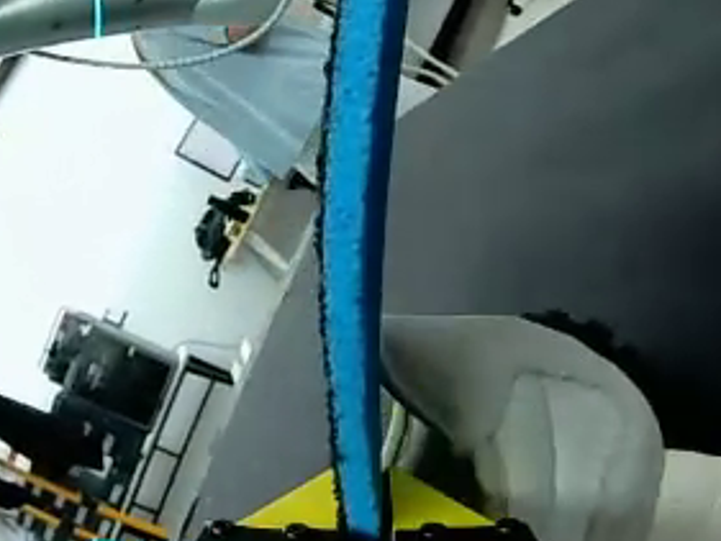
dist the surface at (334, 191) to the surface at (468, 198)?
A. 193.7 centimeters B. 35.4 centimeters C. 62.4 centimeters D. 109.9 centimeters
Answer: B
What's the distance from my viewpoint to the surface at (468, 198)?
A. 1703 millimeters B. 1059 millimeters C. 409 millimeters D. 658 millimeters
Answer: C
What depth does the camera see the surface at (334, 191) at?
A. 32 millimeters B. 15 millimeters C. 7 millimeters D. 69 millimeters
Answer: D
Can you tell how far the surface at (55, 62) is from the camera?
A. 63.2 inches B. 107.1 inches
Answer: B
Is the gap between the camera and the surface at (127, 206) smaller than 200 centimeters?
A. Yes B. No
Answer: B
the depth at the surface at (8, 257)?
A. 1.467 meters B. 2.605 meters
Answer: B
